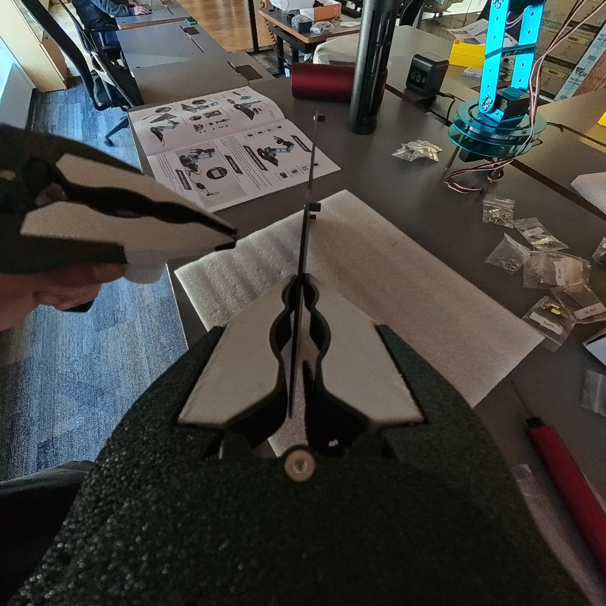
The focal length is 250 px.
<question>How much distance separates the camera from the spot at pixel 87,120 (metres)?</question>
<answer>2.906 metres</answer>
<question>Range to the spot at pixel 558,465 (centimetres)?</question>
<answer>19.5 centimetres</answer>
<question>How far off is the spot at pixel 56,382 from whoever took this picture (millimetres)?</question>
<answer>1327 millimetres</answer>
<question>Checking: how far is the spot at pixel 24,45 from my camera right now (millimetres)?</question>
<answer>2967 millimetres</answer>
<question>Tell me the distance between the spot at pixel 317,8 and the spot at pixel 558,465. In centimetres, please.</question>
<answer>346.7 centimetres</answer>
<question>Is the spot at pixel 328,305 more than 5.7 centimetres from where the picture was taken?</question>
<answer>yes</answer>
